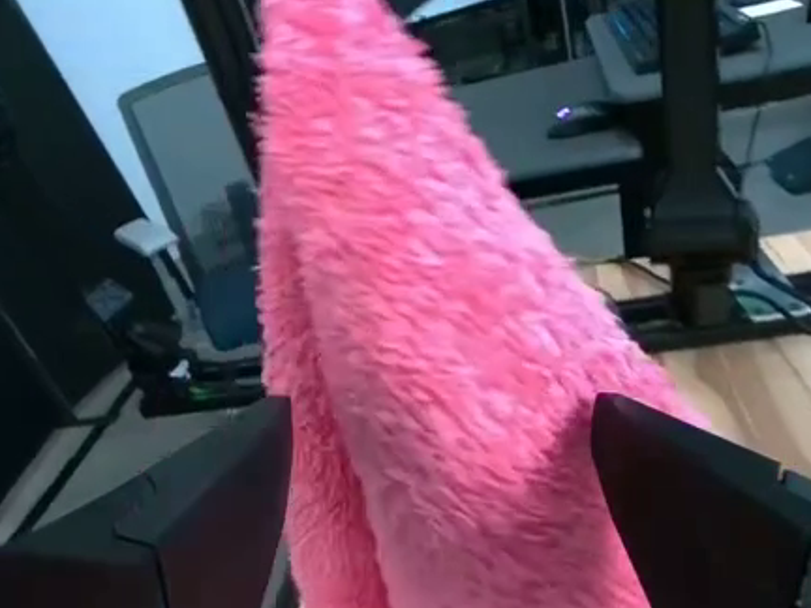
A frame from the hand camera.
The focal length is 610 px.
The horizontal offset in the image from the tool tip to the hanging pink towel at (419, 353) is 0.5 cm left.
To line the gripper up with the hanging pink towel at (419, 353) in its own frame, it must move 1.3 cm up.
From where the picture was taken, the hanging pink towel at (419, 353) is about 10.6 cm away.
